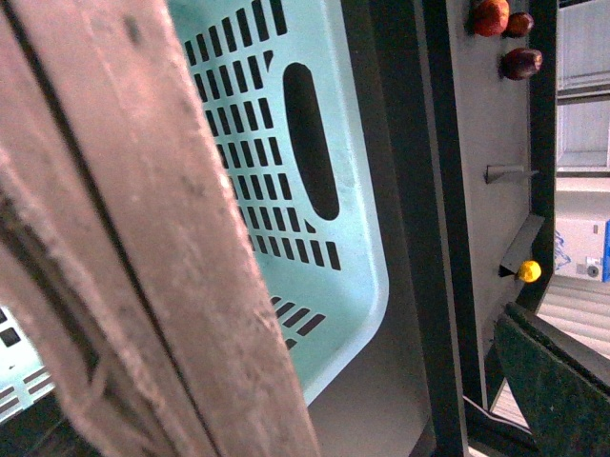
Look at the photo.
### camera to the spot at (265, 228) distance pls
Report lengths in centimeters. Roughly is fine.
33 cm

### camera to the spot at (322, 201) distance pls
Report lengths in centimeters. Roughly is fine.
28 cm

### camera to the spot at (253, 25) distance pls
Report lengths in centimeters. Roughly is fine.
25 cm

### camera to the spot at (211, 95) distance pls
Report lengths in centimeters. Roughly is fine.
29 cm

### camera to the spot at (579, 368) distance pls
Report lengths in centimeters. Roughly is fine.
7 cm

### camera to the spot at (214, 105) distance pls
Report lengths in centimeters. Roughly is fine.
30 cm

